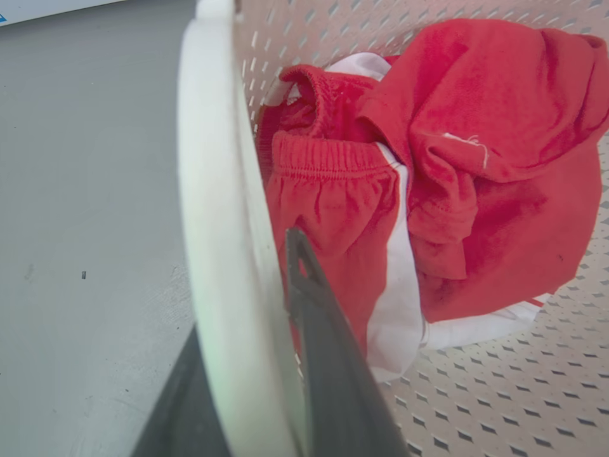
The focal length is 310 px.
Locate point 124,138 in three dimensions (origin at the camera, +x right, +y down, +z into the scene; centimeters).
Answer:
(-26.2, -13.1, 43.1)

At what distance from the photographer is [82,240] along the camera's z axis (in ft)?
1.315

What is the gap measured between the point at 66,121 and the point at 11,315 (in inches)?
10.91

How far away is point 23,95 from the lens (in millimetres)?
414

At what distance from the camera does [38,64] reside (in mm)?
422

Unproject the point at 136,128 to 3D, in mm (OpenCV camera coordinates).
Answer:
(-247, -147, 436)

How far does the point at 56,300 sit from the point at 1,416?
0.157 m

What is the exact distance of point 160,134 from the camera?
440mm

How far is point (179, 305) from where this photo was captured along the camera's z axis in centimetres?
40.7

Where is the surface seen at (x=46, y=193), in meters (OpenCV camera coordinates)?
(-0.359, -0.049, 0.403)

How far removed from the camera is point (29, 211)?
39.6 centimetres

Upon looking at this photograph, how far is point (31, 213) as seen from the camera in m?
0.396

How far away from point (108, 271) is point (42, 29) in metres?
0.392

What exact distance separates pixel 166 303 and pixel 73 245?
0.151 metres

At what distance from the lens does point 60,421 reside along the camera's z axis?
0.365 metres

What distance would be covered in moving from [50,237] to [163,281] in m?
0.168

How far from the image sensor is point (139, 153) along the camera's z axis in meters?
0.433

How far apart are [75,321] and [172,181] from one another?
22.4cm
